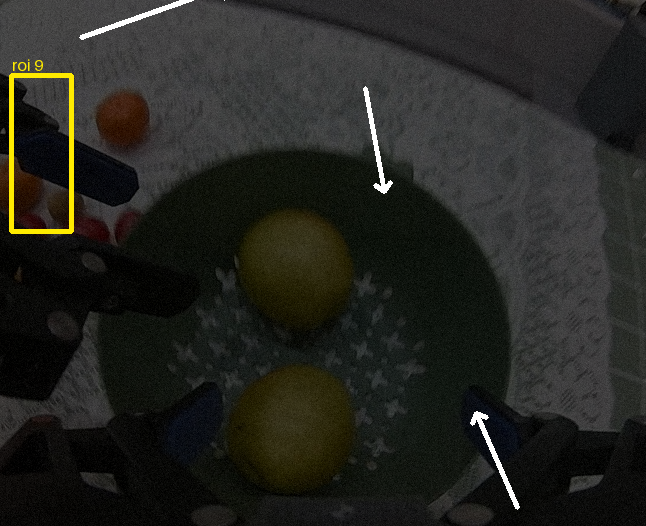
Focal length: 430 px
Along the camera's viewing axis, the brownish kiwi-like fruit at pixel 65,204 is 28 cm out.
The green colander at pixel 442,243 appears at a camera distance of 24 cm.
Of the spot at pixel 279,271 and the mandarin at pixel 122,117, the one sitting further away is the mandarin at pixel 122,117.
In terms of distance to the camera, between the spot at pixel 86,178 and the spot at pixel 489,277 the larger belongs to the spot at pixel 489,277.
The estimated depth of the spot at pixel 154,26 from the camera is 45 cm.
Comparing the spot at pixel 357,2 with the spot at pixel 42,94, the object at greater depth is the spot at pixel 357,2.
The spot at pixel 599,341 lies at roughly 29 cm from the camera.
